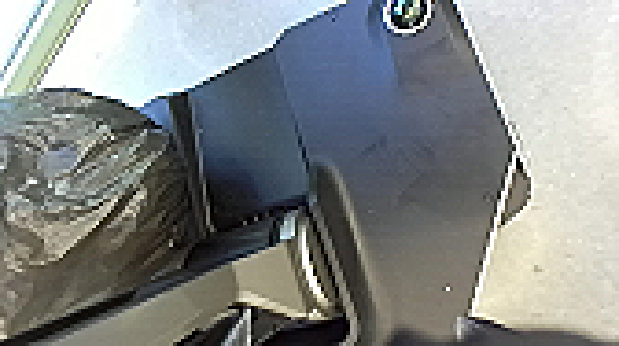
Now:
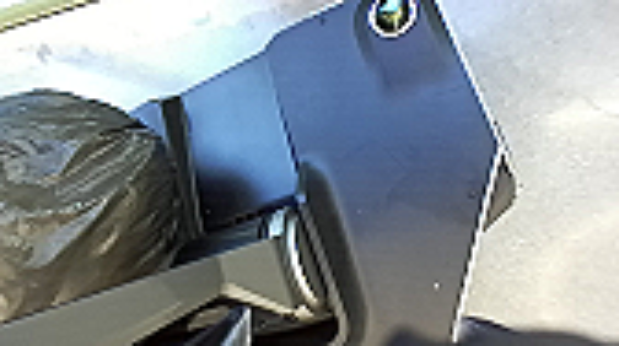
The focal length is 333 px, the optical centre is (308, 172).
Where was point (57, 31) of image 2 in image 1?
hidden
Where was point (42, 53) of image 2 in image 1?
hidden
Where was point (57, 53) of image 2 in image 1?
hidden
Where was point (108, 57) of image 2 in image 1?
hidden
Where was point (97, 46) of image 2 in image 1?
hidden
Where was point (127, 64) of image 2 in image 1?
hidden
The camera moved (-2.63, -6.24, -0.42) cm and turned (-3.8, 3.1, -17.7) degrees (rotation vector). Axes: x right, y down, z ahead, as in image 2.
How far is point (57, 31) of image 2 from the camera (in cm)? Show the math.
Match in image 1: hidden, so can't triangulate
Depth by eye ≈ 91.0 cm
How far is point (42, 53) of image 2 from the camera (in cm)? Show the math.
Match in image 1: hidden, so can't triangulate
Depth by eye ≈ 93.1 cm
